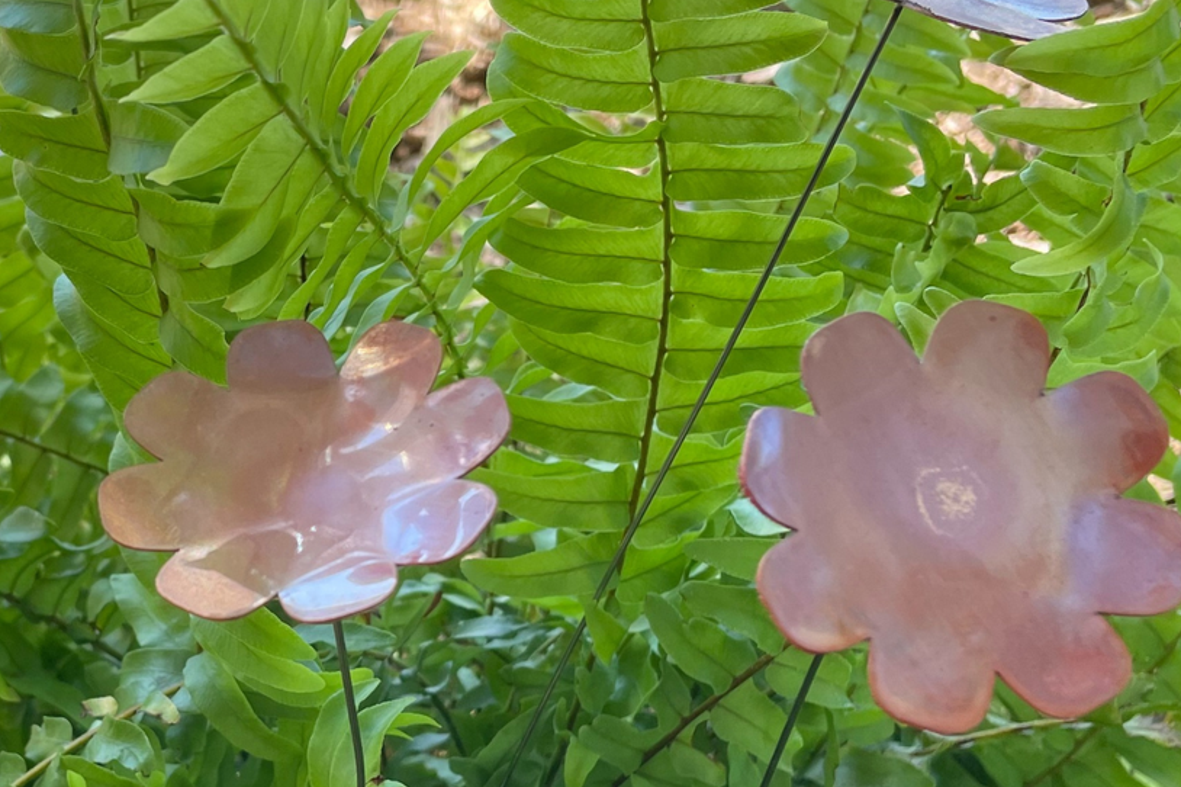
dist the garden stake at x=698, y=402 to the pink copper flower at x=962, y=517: 0.102 metres.
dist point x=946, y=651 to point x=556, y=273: 0.180 metres.
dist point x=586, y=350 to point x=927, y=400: 0.128 metres.
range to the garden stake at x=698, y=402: 0.631 metres.
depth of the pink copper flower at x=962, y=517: 0.541 metres.
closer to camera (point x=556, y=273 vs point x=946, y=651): Point x=946, y=651.
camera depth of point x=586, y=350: 0.665 metres.
